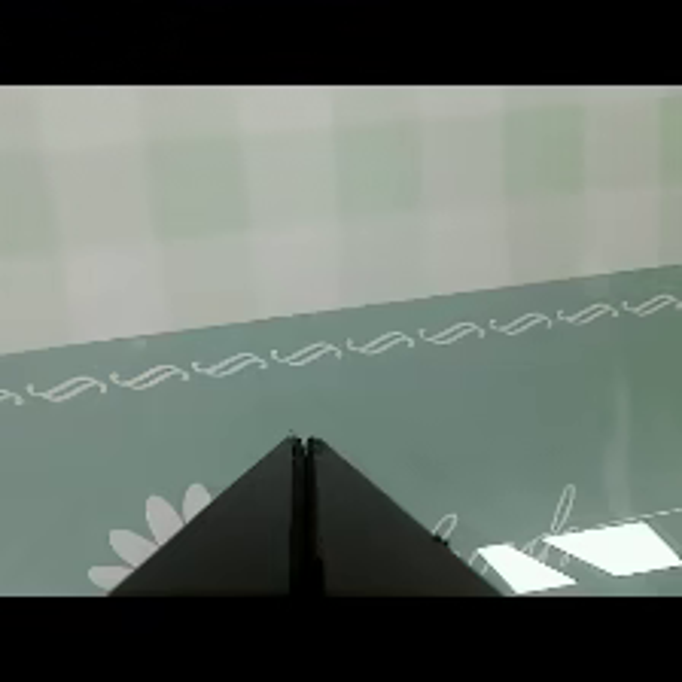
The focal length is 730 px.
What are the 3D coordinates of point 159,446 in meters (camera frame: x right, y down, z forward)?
(-0.070, 0.041, 0.325)

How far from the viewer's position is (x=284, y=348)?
32.8 centimetres

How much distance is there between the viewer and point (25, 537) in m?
0.321

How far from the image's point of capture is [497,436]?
14.17 inches

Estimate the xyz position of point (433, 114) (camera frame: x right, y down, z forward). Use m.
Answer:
(0.051, -0.105, 0.321)

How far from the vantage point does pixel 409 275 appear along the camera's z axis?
334mm

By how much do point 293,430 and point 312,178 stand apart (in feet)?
0.373

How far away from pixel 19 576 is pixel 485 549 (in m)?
0.222

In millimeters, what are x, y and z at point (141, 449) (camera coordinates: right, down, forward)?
(-78, 43, 324)

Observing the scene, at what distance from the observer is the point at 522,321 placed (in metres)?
0.350

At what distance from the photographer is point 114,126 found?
29.5cm

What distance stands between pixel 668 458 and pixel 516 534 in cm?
9.1

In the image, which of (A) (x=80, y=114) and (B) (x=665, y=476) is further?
(B) (x=665, y=476)

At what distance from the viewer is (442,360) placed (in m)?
0.346

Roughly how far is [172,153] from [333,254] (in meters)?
0.081

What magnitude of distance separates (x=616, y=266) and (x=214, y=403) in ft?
0.668

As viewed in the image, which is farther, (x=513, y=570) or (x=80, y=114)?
(x=513, y=570)

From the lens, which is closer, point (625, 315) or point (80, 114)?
point (80, 114)

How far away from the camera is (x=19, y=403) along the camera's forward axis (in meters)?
0.309

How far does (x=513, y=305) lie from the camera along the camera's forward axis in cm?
34.8

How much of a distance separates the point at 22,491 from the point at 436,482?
0.625 feet
